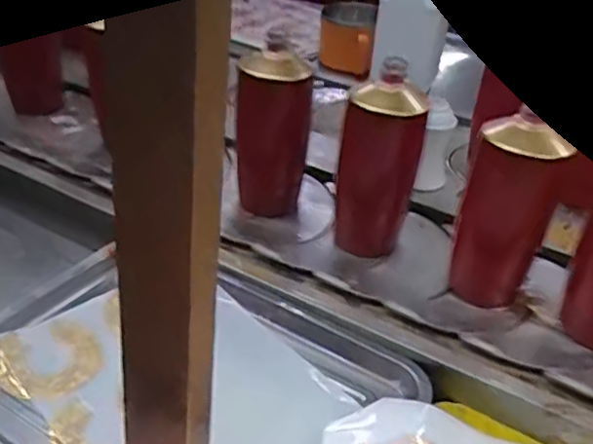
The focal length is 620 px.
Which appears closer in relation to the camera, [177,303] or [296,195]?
[177,303]

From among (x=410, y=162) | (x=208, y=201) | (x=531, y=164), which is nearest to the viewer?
(x=208, y=201)

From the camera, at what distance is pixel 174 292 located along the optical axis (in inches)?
9.81

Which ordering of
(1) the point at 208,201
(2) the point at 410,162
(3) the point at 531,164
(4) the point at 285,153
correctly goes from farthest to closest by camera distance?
1. (4) the point at 285,153
2. (2) the point at 410,162
3. (3) the point at 531,164
4. (1) the point at 208,201

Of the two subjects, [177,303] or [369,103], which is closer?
[177,303]

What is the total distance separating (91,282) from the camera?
58.5 centimetres

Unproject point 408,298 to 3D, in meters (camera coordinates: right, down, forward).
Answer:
(0.128, 0.088, 0.706)

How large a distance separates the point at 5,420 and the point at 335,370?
10.54 inches

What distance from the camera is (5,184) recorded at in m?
0.665

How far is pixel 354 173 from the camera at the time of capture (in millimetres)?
636

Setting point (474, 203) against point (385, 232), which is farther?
point (385, 232)

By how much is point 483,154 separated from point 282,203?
263mm

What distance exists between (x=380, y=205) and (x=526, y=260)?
0.501ft

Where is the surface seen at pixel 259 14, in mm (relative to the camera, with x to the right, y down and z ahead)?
(-93, -527, 1560)

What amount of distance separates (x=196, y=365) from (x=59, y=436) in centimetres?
24.3

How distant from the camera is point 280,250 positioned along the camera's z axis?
26.52 inches

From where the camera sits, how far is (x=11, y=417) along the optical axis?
460 mm

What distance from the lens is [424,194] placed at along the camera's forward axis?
0.743 metres

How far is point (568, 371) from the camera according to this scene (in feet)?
1.785

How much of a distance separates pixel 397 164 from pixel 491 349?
0.656ft

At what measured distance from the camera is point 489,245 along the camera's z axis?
22.91 inches

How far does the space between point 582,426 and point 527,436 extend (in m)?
0.049

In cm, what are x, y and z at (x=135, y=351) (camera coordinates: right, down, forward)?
(-7.5, 6.0, 28.4)
